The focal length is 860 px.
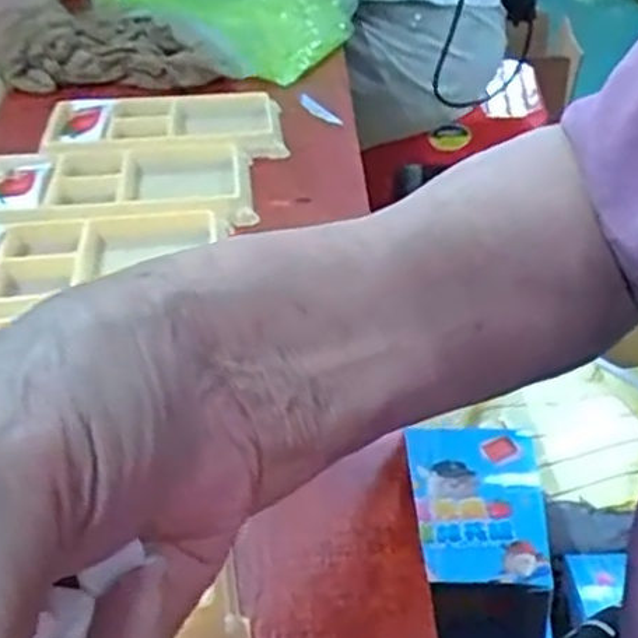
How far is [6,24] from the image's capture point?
562 millimetres

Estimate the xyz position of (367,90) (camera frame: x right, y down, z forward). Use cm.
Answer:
(5.5, -26.1, 99.3)

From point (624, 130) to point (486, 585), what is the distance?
41.1 centimetres

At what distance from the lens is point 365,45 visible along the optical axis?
974 mm

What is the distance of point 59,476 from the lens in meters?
0.129

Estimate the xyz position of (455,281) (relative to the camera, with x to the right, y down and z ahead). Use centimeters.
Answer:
(3.7, -1.0, 23.5)

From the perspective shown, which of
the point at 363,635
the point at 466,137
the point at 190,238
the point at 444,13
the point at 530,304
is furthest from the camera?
the point at 466,137

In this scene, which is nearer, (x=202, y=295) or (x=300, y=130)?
(x=202, y=295)

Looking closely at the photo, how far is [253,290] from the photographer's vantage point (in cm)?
18.9

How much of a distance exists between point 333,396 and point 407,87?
88.0 cm

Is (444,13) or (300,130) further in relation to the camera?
(444,13)

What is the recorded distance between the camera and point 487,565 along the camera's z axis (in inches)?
23.45

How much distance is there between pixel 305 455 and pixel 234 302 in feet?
0.137

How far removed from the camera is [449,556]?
603 millimetres

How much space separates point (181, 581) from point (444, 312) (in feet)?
0.326

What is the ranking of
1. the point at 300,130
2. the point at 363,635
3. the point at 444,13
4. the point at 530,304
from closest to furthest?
the point at 363,635
the point at 530,304
the point at 300,130
the point at 444,13

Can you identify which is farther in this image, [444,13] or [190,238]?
[444,13]

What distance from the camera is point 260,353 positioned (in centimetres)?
18.9

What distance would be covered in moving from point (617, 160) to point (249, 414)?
148 millimetres

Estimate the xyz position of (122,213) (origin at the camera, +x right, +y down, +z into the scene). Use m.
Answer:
(-0.090, -0.048, 0.403)

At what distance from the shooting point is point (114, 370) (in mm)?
148

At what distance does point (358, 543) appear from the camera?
25.0 centimetres

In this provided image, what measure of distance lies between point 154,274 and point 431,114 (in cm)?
96.3
